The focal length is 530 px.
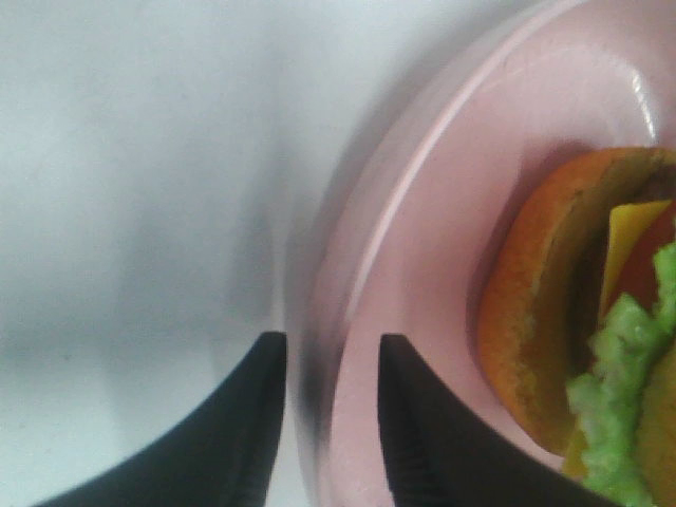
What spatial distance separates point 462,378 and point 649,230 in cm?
7.2

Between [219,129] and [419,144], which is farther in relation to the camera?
[419,144]

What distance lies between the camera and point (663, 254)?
0.404 feet

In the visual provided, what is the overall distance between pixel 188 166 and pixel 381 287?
0.07m

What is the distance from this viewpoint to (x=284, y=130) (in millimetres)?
117

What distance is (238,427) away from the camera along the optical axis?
78 millimetres

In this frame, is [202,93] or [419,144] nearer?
[202,93]

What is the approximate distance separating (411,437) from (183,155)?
7.0 centimetres

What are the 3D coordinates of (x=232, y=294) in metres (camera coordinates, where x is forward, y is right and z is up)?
(0.122, -0.024, -0.014)

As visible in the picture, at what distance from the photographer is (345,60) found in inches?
4.74

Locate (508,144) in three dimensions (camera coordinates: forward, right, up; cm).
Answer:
(15.2, 4.9, 2.6)

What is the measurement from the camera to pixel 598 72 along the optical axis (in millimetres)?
162

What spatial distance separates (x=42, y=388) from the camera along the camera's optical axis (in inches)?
4.19

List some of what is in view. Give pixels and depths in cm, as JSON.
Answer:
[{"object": "burger", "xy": [592, 349], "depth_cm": 13.6}, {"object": "pink plate", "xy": [423, 211], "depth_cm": 14.4}]

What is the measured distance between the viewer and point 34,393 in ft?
0.35

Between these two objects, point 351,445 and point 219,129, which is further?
point 351,445

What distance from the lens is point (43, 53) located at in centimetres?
9.1

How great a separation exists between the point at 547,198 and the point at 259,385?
0.10m
